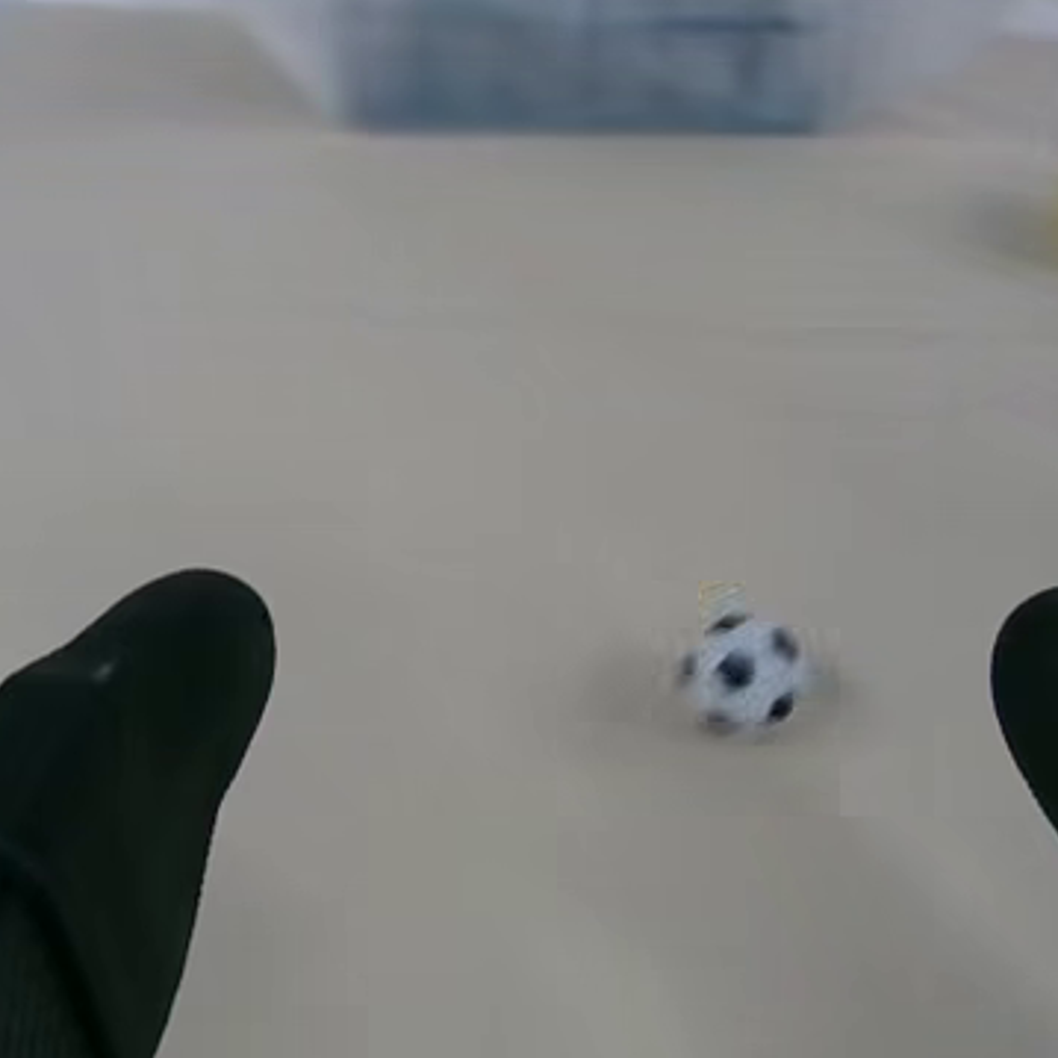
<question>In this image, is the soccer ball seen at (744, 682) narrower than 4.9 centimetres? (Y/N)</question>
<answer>Y</answer>
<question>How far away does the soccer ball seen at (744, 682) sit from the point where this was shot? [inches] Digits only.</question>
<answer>8.7</answer>
